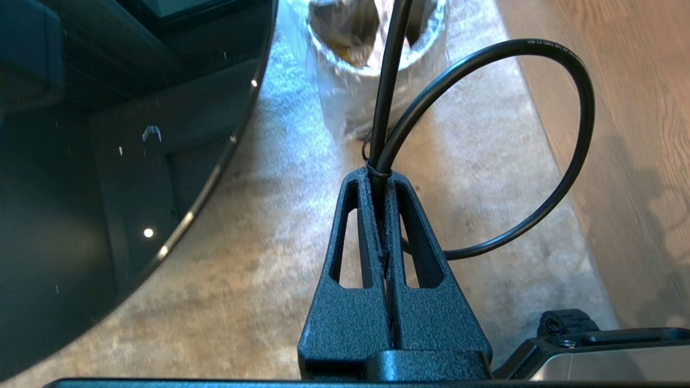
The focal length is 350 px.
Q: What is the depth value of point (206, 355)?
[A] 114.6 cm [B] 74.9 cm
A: B
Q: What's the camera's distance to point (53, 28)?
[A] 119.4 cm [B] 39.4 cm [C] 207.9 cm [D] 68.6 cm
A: B
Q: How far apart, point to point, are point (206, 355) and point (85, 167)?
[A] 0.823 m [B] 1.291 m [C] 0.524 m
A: C
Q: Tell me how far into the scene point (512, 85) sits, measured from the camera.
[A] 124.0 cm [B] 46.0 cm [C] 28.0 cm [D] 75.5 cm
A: D
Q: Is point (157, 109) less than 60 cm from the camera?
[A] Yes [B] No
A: A
